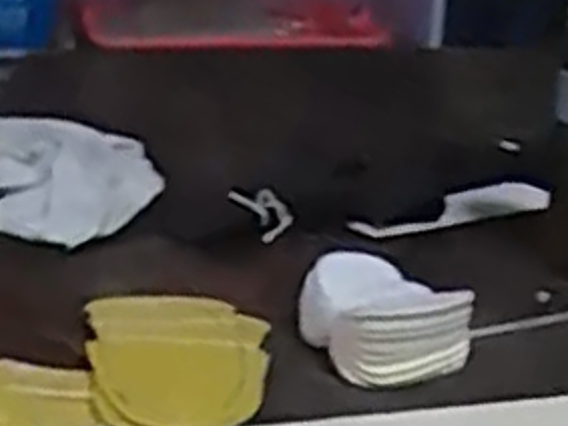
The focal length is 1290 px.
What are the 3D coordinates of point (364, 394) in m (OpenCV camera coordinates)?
(0.047, 0.107, 0.756)

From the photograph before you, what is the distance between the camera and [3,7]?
222.6cm

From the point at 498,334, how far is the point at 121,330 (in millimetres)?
250

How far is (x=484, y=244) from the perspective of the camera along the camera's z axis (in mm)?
1085

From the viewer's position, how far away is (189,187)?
1116 mm

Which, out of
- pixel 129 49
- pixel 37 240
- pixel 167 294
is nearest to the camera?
pixel 167 294

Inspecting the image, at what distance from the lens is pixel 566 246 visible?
42.58 inches

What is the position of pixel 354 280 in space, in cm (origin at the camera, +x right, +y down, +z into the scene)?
(4.4, 4.2, 81.3)

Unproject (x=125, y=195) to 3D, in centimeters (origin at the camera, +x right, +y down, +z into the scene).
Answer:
(-13.0, -1.3, 107.6)

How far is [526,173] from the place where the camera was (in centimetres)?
121.0

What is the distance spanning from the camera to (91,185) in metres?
1.080

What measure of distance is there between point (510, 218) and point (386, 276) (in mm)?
310

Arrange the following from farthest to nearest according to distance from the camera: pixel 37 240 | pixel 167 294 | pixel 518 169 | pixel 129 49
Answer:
pixel 129 49, pixel 518 169, pixel 37 240, pixel 167 294

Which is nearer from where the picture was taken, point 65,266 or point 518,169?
point 65,266

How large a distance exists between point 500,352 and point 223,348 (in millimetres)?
187

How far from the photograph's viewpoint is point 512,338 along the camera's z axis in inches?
34.03

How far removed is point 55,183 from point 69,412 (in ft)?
1.344

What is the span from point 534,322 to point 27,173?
1.518 ft

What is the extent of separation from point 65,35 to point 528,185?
4.657ft

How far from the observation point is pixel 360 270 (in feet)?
2.708

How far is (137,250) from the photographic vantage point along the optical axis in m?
0.964

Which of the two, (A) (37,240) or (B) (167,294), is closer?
(B) (167,294)
